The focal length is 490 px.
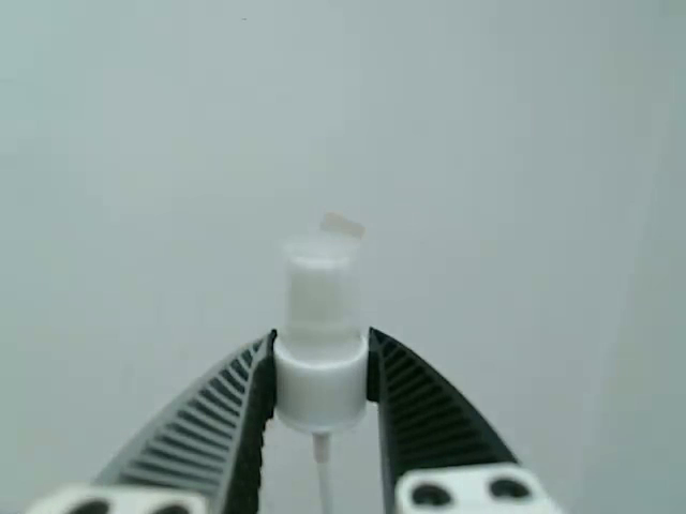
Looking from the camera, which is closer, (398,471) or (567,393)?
(398,471)

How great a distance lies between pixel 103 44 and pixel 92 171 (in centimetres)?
10.5

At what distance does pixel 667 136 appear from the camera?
50.4 centimetres

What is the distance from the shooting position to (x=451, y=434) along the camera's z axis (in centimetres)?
8.7

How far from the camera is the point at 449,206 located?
494 millimetres

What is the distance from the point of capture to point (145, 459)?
80 mm

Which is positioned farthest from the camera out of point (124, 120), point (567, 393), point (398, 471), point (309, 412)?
point (567, 393)

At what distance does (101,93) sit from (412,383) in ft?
1.330

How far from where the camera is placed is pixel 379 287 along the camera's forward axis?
499 mm

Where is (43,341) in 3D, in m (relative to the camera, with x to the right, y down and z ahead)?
(-0.267, 0.080, 0.450)

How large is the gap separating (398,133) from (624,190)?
0.258 meters

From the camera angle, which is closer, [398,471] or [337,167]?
[398,471]

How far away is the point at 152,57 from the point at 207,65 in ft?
0.144

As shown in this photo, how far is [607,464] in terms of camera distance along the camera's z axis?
591 millimetres

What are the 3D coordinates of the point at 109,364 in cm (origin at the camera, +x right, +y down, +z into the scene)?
(-21.6, 10.7, 47.3)

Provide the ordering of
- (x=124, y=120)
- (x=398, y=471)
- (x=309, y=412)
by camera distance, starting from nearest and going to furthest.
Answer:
(x=398, y=471) → (x=309, y=412) → (x=124, y=120)

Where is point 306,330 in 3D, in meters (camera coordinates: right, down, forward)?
(-0.006, 0.018, 0.114)

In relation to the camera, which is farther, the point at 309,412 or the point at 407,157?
the point at 407,157

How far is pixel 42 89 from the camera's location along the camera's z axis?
396 mm

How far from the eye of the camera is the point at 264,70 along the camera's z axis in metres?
0.424

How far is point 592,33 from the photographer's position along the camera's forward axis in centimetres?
46.2

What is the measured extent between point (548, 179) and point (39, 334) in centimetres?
52.0

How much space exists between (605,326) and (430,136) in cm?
30.6
